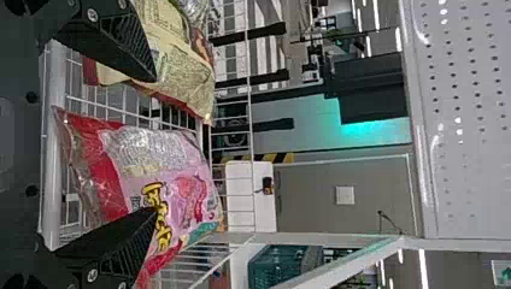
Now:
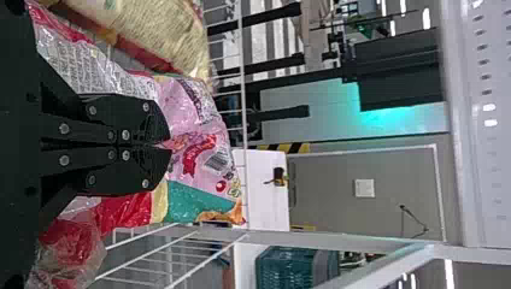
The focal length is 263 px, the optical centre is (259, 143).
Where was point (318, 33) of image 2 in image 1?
[299, 46]
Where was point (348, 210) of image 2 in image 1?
[330, 216]
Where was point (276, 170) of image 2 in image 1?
[265, 179]
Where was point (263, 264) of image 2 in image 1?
[255, 268]
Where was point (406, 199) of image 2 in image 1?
[383, 205]
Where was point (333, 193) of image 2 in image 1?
[315, 201]
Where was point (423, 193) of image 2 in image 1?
[398, 199]
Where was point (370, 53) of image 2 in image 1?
[350, 72]
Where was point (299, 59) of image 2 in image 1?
[283, 75]
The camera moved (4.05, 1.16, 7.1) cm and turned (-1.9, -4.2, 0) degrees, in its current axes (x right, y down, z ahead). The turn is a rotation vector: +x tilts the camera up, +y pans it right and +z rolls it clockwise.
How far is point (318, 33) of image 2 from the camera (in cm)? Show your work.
Same point in image 1: (299, 46)
Lens distortion: small
Corrected for the turn = (299, 46) rotated by (1.9, 4.2, 0) degrees = (320, 35)
Disparity in x = 320 − 318 = 2 px, too small to triangulate
Depth by eye ≈ 712.9 cm
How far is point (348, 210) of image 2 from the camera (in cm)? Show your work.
Same point in image 1: (330, 216)
Lens distortion: small
Corrected for the turn = (330, 216) rotated by (1.9, 4.2, 0) degrees = (350, 208)
Disparity in x = 350 − 348 = 2 px, too small to triangulate
Depth by eye ≈ 184.8 cm
